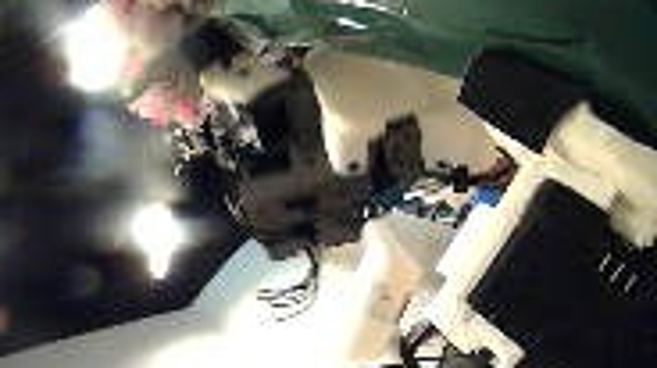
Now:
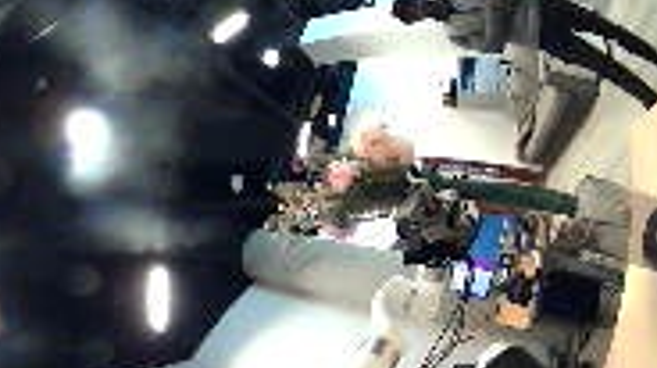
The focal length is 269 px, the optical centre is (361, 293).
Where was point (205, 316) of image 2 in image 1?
[207, 261]
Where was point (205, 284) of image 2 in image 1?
[207, 229]
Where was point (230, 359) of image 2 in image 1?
[231, 306]
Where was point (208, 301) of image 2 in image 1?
[210, 248]
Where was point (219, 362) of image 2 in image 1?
[220, 309]
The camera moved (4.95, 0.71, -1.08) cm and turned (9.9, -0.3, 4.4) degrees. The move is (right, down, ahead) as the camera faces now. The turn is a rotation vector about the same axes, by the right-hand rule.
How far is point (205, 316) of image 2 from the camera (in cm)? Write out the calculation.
Match in image 1: (207, 261)
Lens distortion: too large to triangulate
Depth: about 318.7 cm
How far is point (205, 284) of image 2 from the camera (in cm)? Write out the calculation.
Match in image 1: (207, 229)
Lens distortion: too large to triangulate
Depth: about 316.6 cm
